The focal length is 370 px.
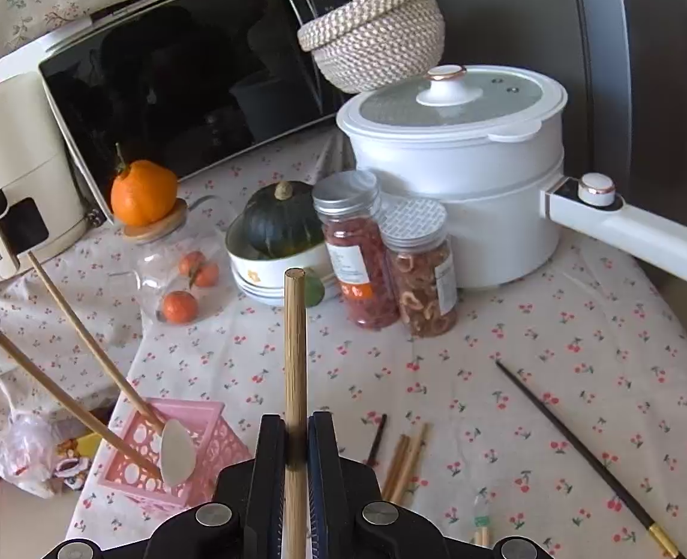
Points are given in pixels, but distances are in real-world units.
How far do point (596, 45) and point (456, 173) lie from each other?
33.6 centimetres

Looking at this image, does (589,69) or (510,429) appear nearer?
(510,429)

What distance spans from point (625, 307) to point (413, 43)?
0.349 metres

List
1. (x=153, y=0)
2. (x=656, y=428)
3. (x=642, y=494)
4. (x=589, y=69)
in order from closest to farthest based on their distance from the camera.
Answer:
(x=642, y=494) → (x=656, y=428) → (x=153, y=0) → (x=589, y=69)

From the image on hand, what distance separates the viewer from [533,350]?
0.375 metres

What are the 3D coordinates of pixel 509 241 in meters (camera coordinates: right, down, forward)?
(0.158, -0.037, 0.401)

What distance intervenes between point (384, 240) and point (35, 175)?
526 millimetres

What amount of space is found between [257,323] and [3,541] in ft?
2.596

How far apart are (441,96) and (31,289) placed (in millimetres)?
630

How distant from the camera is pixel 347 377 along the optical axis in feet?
1.323

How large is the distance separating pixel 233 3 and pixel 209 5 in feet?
0.107

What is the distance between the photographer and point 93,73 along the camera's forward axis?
17.79 inches

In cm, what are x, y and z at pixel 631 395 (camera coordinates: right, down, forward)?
(24.6, 9.2, 30.7)

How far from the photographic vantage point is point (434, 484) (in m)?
0.301

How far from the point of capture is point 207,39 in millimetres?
507

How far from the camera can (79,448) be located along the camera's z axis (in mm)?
637

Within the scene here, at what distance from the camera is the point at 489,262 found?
1.358ft

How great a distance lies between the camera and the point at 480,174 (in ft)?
1.168

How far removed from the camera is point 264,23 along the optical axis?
1.735ft

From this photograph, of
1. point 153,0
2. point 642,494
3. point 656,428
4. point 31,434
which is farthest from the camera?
point 31,434

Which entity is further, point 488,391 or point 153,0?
point 153,0

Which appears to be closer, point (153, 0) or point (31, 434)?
point (153, 0)

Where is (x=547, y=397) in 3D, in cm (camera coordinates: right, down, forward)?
(17.2, 9.5, 33.4)
